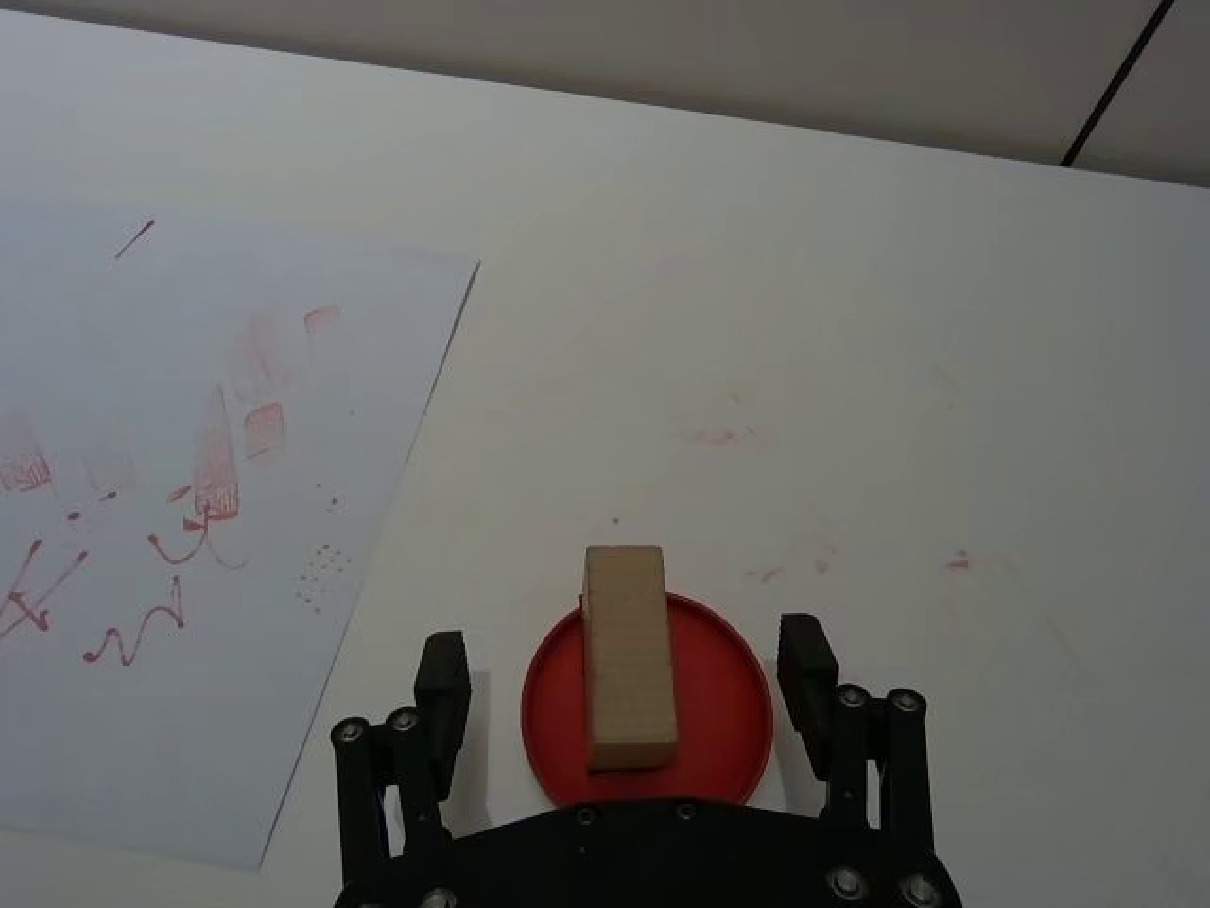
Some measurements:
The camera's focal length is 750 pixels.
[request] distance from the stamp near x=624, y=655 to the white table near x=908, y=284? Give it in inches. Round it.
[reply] Between the stamp near x=624, y=655 and the white table near x=908, y=284, the distance is 7 in.
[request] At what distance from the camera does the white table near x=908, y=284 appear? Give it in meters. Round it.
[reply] From the lens, the white table near x=908, y=284 is about 0.28 m away.
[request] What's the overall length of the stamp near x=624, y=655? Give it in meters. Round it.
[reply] End to end, the stamp near x=624, y=655 spans about 0.06 m.
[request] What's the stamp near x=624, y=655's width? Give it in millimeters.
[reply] Side to side, the width of the stamp near x=624, y=655 is about 21 mm.
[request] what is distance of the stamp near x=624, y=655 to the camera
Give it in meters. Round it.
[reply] Relative to the camera, the stamp near x=624, y=655 sits at a depth of 0.18 m.
